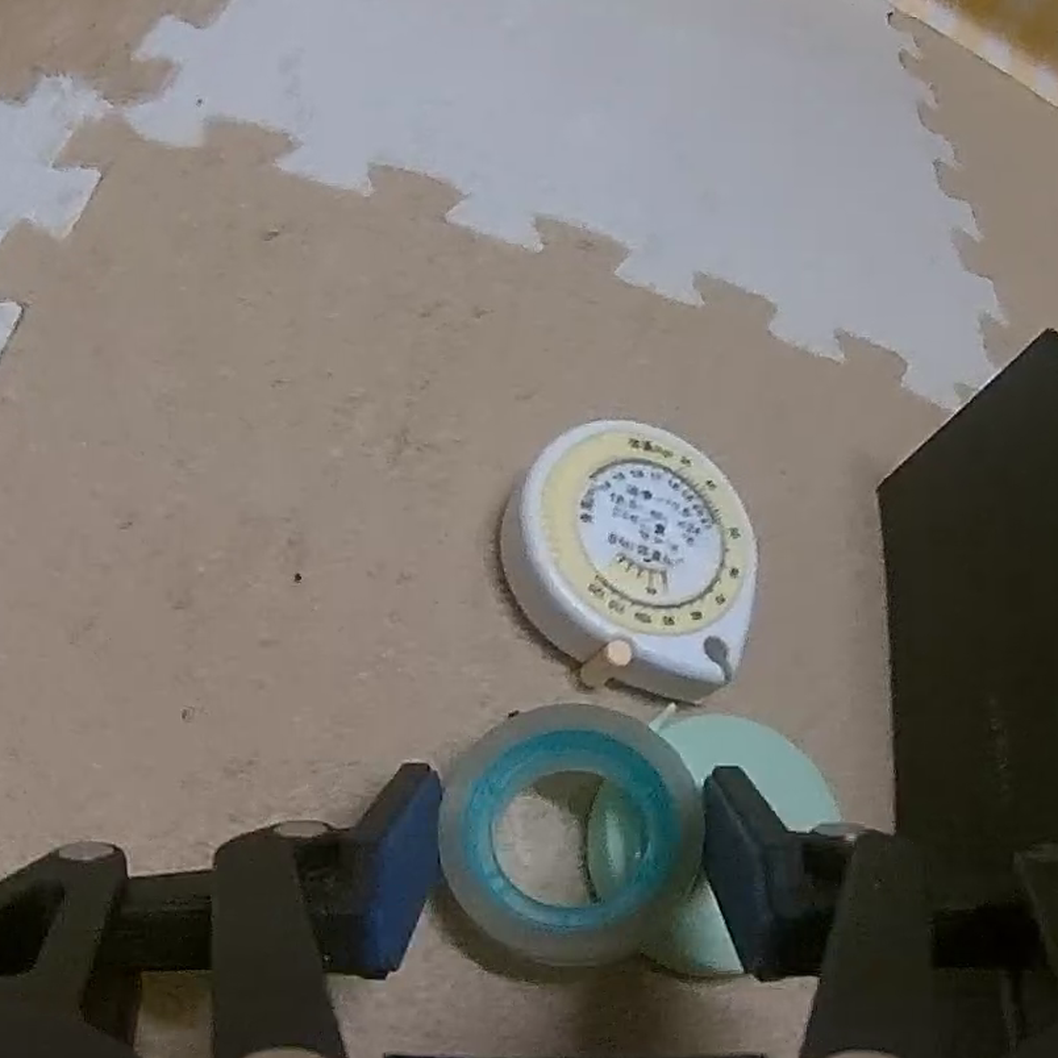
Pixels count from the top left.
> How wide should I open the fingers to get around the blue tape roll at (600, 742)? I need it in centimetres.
4.0
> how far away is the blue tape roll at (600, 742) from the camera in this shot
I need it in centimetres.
15.4
